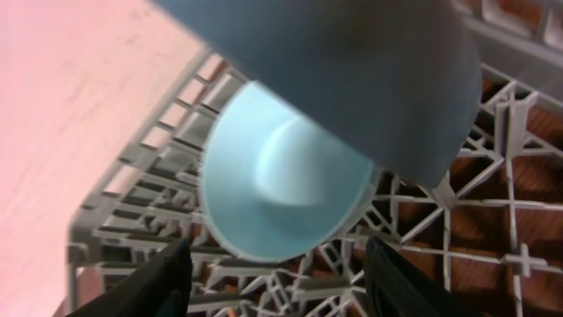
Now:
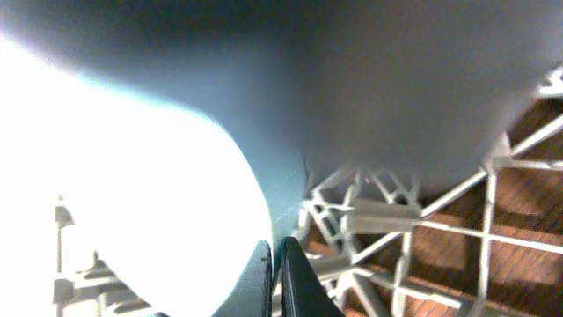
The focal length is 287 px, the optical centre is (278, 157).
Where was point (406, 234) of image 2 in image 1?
hidden
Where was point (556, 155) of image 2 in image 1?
[486, 196]
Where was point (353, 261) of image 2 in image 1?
[351, 281]
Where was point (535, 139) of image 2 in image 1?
[472, 185]
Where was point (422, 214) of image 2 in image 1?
[402, 241]
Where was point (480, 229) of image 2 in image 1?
[442, 248]
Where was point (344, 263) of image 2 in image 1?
[345, 283]
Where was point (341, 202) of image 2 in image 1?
[339, 234]
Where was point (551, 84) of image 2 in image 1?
[478, 148]
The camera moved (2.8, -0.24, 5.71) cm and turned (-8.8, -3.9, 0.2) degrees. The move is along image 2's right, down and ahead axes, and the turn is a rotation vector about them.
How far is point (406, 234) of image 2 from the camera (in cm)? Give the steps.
Same point in image 1: hidden, so can't triangulate
Depth ~ 17.2 cm
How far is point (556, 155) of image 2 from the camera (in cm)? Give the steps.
Same point in image 1: (486, 196)
Lens distortion: small
Corrected for the turn = (486, 196) rotated by (8.8, 3.9, -0.2) degrees = (515, 152)
Shift in x = 515 - 556 = -41 px
Pixels from centre = 515 - 278 = 237 px
Depth = (focal length * move right - pixels from centre * move ahead) / shift = (287 * 2.8 - 237 * 5.71) / (-41) = (803.6 - 1353.27) / (-41) = -549.67 / (-41) = 13.4 cm
